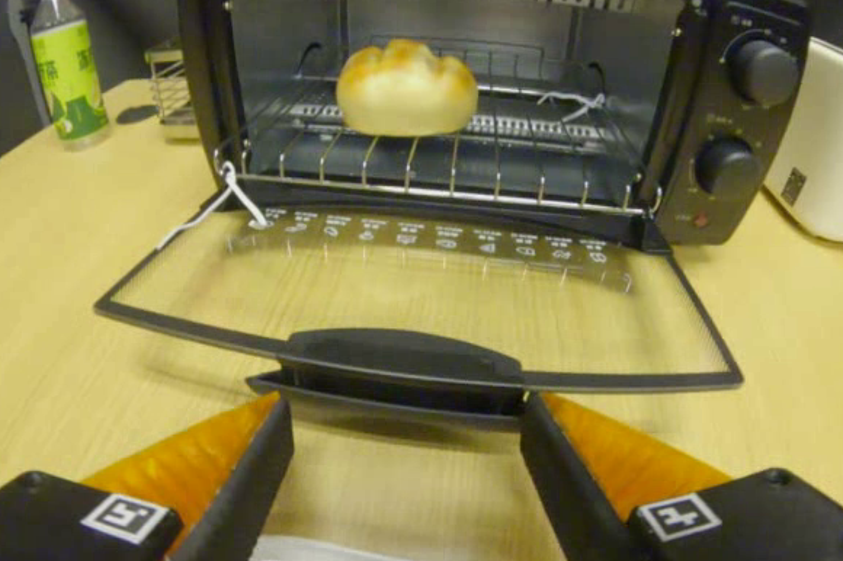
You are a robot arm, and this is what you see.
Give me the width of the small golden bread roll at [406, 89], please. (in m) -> 0.070 m
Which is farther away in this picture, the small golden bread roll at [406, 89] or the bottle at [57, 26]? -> the bottle
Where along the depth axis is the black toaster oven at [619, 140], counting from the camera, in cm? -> 28.8 cm
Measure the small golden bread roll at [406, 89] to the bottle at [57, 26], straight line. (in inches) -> 14.8 in
